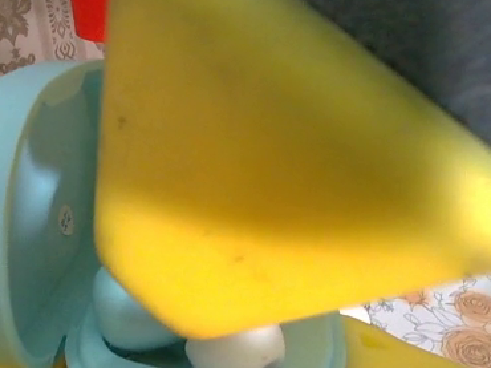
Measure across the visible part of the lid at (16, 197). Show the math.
True size ≈ 3.6 cm
Endpoints: (14, 367), (19, 69)
Size in the image = √((19 - 14)² + (367 - 69)²) = 298 px
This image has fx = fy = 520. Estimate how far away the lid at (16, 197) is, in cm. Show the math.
Distance from the camera = focal length × true size / size in the image = 520 × 3.6 / 298 = 6.3 cm
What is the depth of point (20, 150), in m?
0.06
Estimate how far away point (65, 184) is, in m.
0.08
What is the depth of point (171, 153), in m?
0.04
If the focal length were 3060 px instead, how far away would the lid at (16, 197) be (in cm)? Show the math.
Distance from the camera = focal length × true size / size in the image = 3060 × 3.6 / 298 = 37.0 cm
